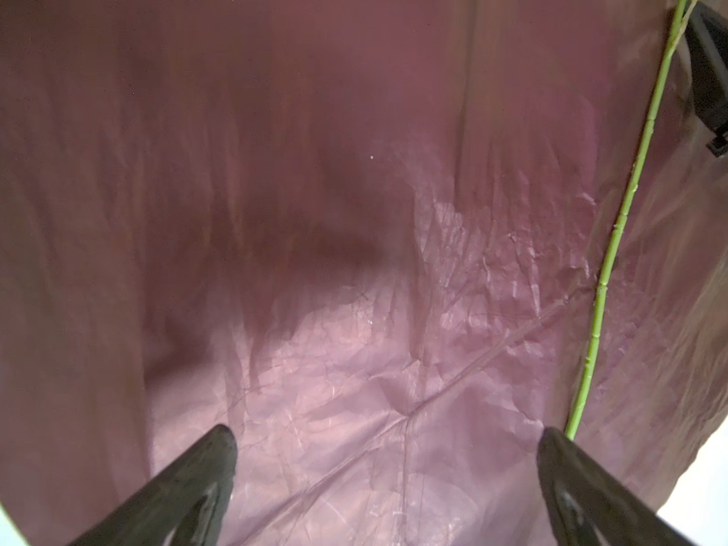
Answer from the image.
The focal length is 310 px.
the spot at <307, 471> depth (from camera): 148 mm
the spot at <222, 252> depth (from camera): 125 mm
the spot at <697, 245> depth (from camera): 247 mm
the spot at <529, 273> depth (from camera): 183 mm
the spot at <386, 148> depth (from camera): 143 mm
